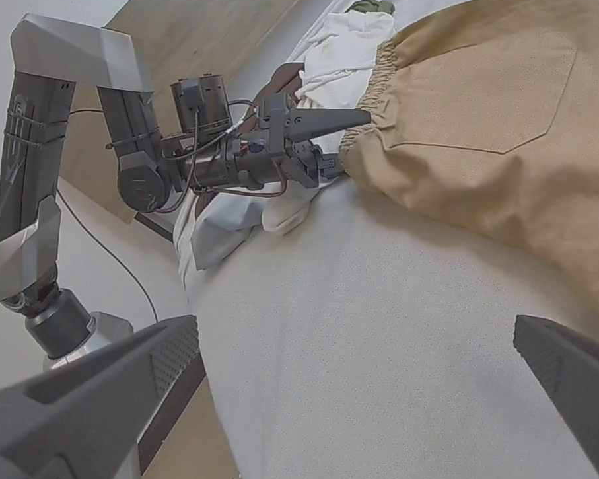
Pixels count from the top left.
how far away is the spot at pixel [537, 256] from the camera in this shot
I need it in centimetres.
15 centimetres.
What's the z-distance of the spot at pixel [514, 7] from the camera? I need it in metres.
0.21 metres.
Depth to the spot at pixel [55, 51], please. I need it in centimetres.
28 centimetres.
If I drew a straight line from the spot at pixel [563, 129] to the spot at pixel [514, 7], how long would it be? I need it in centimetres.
15 centimetres.
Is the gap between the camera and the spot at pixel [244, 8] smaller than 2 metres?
Yes.
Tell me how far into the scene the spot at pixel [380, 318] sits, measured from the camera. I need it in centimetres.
25 centimetres.
